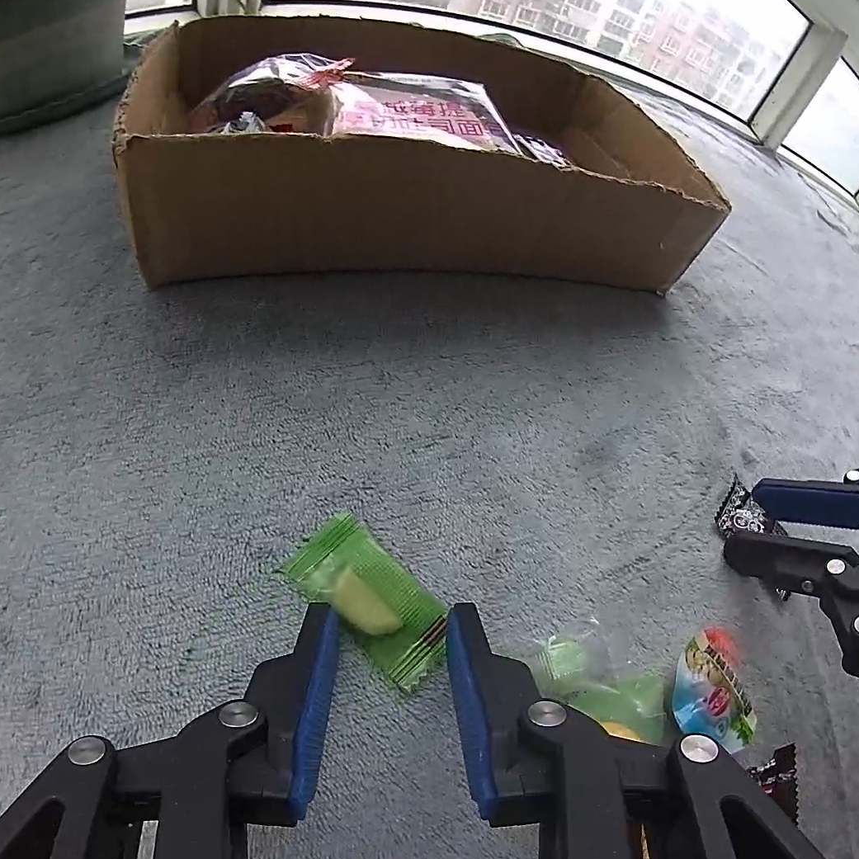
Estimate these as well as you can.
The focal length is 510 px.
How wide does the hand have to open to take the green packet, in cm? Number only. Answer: 2.2
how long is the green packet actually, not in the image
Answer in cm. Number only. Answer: 4.7
